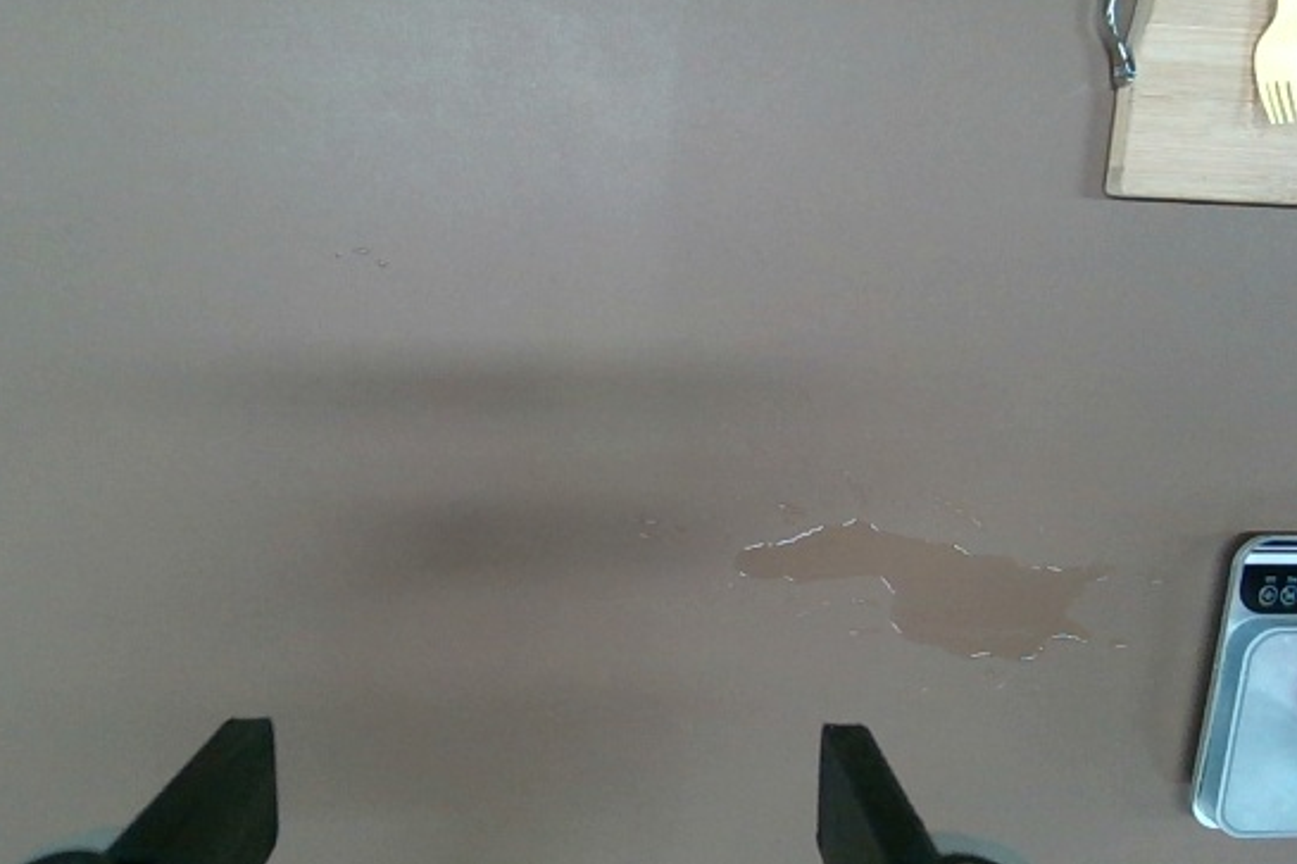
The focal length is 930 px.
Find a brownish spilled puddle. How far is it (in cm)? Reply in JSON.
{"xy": [960, 600], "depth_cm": 57.2}
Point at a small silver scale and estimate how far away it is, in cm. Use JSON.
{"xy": [1281, 741], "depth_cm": 57.4}
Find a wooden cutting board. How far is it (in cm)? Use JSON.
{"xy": [1191, 136], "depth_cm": 51.7}
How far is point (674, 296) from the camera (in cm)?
51.7
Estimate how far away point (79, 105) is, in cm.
47.0
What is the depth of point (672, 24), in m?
0.487
